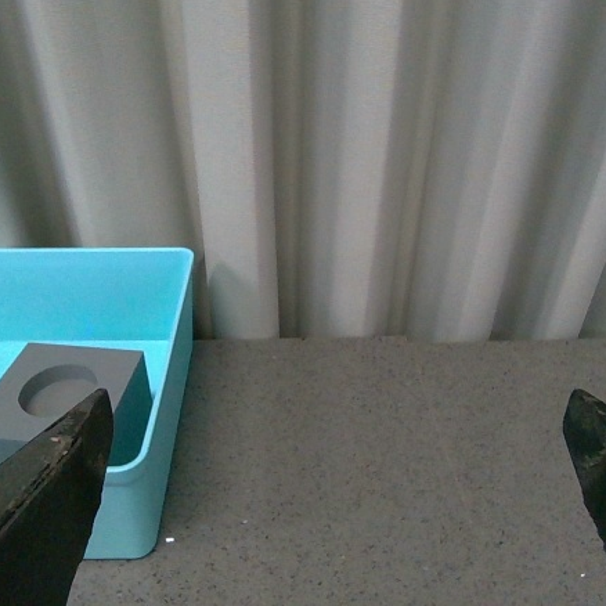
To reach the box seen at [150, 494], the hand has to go left.
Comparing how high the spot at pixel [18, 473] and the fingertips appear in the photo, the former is lower.
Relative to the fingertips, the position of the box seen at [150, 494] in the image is lower.
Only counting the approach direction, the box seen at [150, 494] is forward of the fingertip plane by 14.6 cm.
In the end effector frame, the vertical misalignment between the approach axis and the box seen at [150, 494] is 20.8 cm down.
